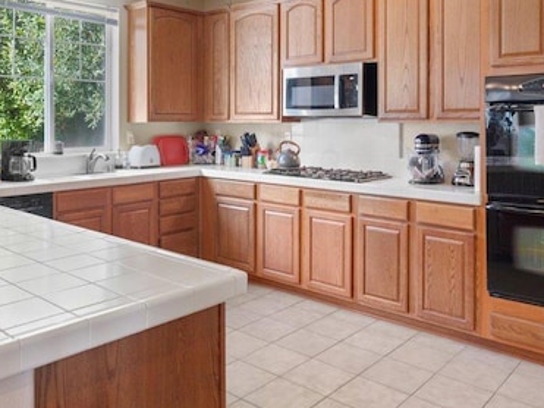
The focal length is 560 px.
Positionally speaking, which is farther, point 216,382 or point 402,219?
point 402,219

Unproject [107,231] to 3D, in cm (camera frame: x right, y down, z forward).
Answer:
(-125, 20, 421)

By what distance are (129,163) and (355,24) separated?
225 cm

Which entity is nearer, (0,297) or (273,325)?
(0,297)

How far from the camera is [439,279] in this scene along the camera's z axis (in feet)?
11.5

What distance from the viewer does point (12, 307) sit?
1188mm

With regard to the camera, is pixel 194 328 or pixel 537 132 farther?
pixel 537 132

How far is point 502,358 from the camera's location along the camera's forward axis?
10.8 ft

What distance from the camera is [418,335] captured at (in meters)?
3.63

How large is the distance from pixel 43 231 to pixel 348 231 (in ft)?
7.64

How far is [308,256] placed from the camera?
4178 mm

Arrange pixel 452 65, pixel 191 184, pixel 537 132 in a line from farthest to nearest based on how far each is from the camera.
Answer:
1. pixel 191 184
2. pixel 452 65
3. pixel 537 132

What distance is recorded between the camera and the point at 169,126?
5.31m

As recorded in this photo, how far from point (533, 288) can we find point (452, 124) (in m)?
1.31

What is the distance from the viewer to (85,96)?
475cm

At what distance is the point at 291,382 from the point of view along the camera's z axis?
115 inches

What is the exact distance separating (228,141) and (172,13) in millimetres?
1288

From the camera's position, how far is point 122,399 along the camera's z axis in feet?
4.08

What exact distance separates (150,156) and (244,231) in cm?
110

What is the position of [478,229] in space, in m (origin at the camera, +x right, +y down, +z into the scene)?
(1.21, 0.15, 3.31)

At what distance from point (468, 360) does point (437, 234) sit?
75 cm

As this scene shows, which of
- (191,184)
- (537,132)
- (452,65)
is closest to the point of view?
(537,132)

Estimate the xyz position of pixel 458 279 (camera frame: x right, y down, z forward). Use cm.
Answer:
(112, 45, 342)
